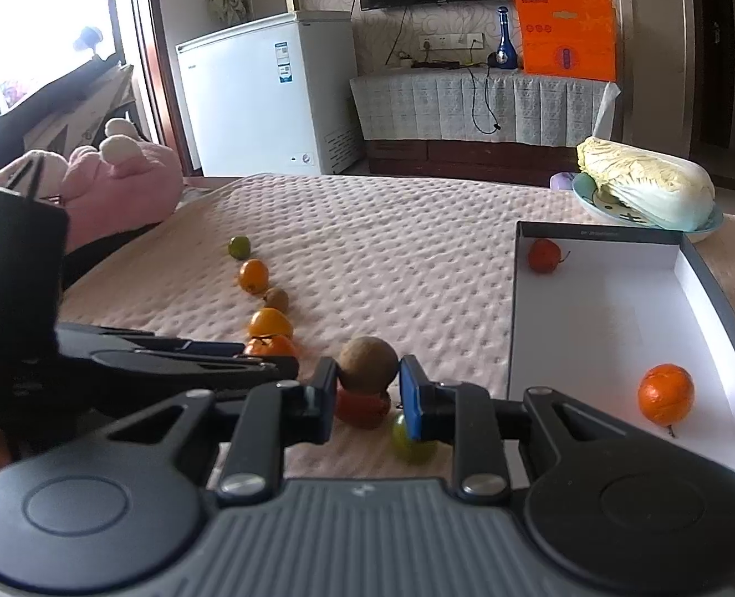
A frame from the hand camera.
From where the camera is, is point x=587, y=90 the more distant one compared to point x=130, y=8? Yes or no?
No
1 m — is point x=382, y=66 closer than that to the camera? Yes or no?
No
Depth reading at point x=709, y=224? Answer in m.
Around 0.34 m
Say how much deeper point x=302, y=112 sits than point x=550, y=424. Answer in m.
Around 1.66 m
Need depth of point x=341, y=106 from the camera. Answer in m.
Around 1.91 m
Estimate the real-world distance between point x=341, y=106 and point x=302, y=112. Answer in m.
Around 0.27 m
